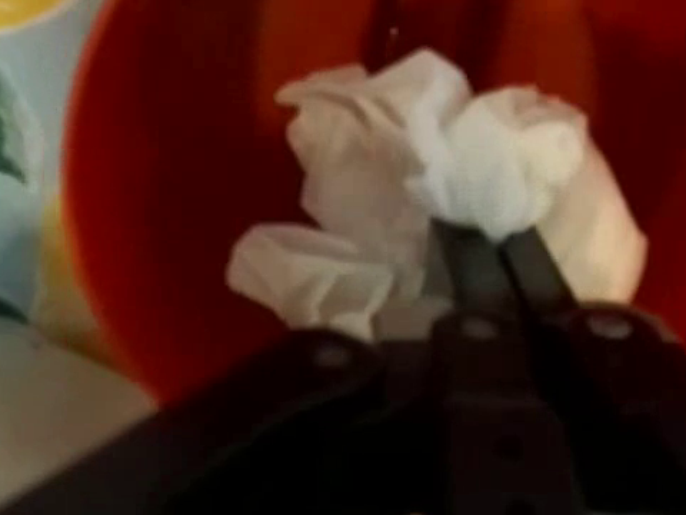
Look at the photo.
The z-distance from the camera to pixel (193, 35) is 8.3 inches.
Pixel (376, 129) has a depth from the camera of 6.9 inches.
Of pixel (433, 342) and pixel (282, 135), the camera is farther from pixel (282, 135).
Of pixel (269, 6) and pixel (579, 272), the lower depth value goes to pixel (579, 272).
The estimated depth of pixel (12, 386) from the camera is 8.9 inches.
